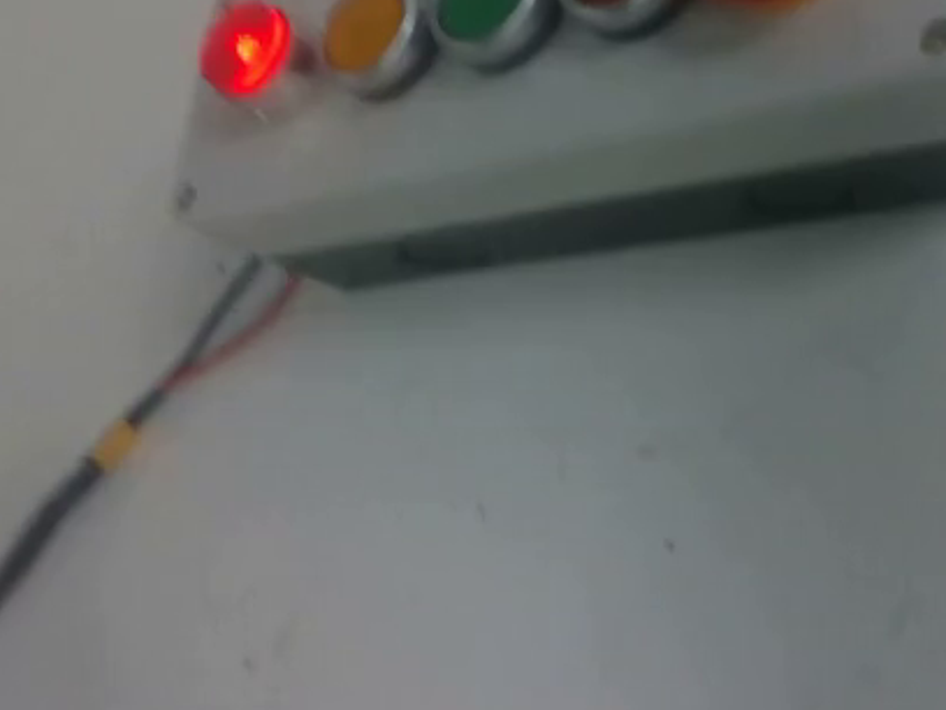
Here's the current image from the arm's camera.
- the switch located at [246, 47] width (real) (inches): 1.0
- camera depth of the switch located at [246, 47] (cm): 33.3
